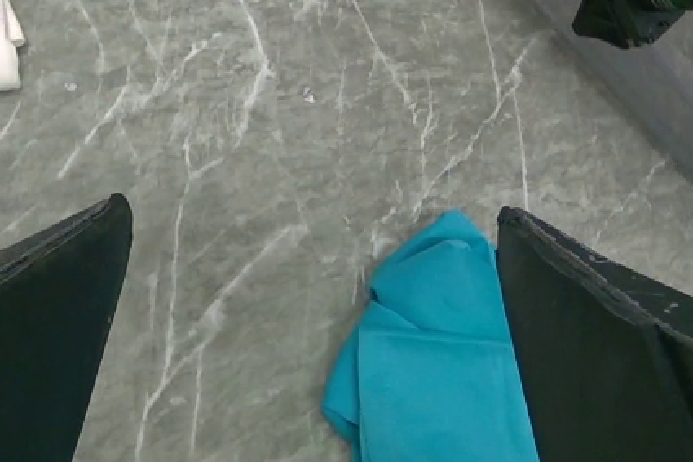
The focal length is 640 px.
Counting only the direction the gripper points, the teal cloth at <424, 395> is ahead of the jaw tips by 4 cm.
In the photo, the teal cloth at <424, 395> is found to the right of the gripper.
